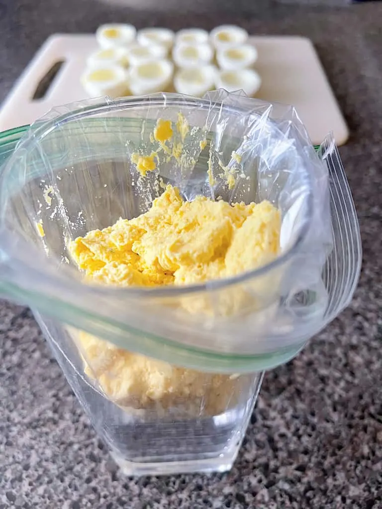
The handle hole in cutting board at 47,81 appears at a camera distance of 81.1 cm.
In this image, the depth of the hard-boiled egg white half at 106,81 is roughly 76.6 cm.
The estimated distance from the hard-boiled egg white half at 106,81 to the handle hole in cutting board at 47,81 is 8.1 cm.
